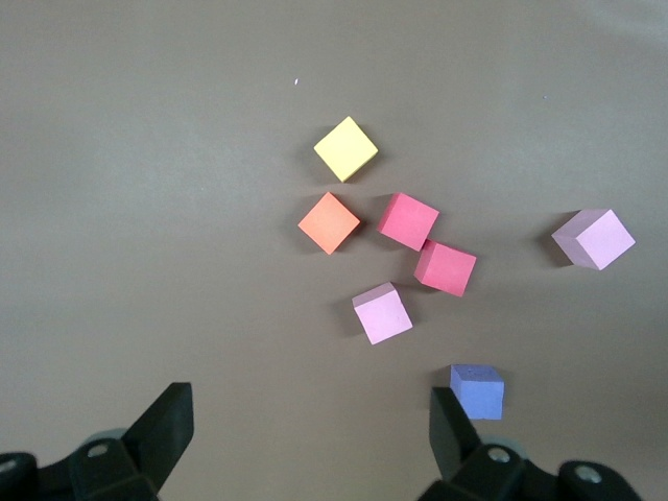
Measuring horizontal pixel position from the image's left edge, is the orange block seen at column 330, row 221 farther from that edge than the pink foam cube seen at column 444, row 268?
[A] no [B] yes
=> A
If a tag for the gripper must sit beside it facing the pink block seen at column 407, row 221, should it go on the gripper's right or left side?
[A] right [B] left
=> A
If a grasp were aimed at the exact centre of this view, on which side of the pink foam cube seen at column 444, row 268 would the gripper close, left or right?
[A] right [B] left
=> B
